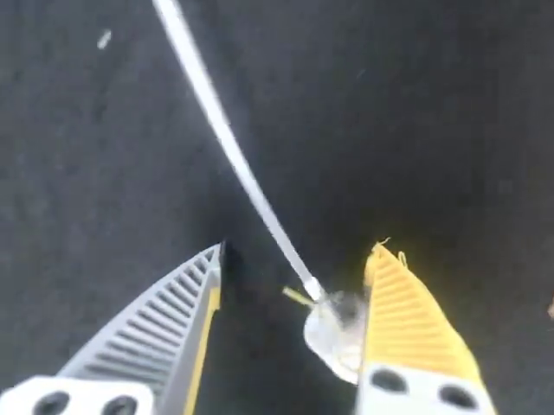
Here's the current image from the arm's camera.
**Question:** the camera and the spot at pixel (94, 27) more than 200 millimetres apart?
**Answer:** no

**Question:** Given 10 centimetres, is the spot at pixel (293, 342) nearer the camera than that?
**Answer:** no

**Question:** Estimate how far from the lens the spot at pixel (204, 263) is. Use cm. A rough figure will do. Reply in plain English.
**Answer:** In this image, the depth of the spot at pixel (204, 263) is roughly 12 centimetres.

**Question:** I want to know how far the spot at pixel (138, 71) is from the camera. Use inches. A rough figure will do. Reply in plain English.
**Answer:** The spot at pixel (138, 71) has a depth from the camera of 4 inches.

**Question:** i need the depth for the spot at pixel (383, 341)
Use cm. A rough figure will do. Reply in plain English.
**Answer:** The spot at pixel (383, 341) has a depth from the camera of 9 centimetres.

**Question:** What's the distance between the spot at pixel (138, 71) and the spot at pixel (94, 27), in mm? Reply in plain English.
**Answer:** The straight-line distance between the spot at pixel (138, 71) and the spot at pixel (94, 27) is 15 millimetres.

